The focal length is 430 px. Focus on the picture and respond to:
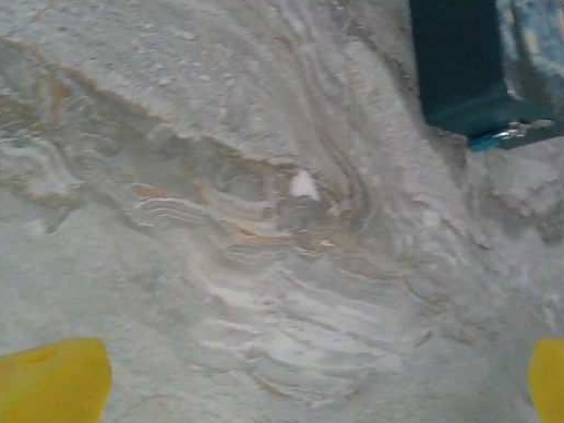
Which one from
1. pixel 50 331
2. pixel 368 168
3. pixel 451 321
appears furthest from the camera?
pixel 451 321

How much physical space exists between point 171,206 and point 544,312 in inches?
16.76

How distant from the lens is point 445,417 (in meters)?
0.307

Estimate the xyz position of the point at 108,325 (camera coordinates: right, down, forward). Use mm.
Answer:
(-70, 46, 179)

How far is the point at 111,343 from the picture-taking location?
0.179m

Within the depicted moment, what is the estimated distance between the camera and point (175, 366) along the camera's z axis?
0.633 feet

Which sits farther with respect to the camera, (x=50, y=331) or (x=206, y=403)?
(x=206, y=403)

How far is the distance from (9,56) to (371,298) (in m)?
0.228

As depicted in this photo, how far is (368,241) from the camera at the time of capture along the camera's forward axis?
0.283 metres

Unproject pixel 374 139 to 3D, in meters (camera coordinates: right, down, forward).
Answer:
(0.067, -0.052, 0.304)

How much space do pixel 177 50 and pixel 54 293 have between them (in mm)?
127

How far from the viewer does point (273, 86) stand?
0.827 ft

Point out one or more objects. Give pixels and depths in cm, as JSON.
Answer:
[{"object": "tiny bluish metallic padlock", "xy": [500, 136], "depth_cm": 37.3}]

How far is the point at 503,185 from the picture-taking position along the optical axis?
1.397ft

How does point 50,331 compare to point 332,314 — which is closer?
point 50,331

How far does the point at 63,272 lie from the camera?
0.564 ft

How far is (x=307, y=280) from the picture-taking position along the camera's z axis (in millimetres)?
246
